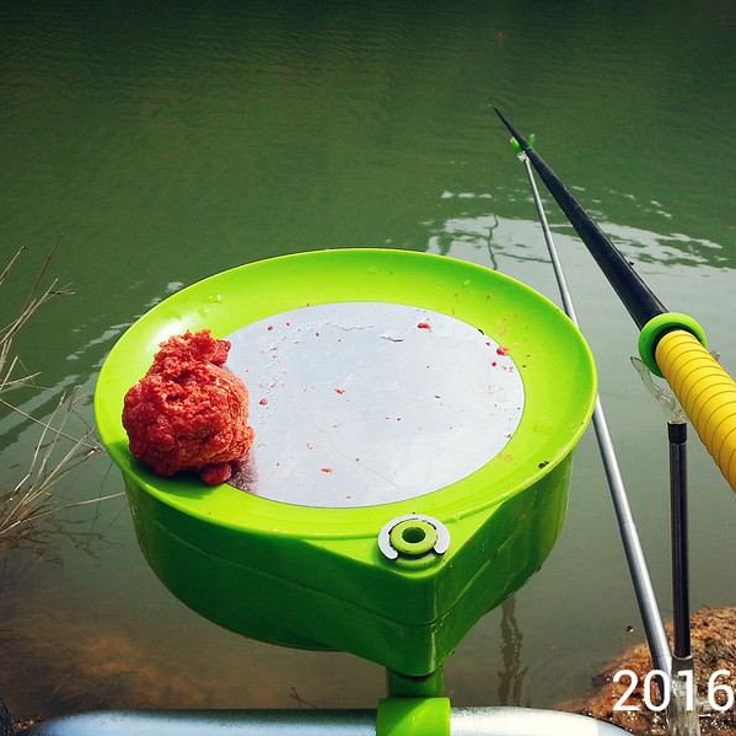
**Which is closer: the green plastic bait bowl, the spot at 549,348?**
The green plastic bait bowl

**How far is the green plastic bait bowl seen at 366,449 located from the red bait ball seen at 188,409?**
Around 9.1cm

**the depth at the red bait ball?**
Around 38.8cm

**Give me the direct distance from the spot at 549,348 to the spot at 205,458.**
Around 20.9cm

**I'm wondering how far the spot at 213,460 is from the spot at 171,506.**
Around 2.8cm

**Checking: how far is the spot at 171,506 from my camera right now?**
Around 38.6cm

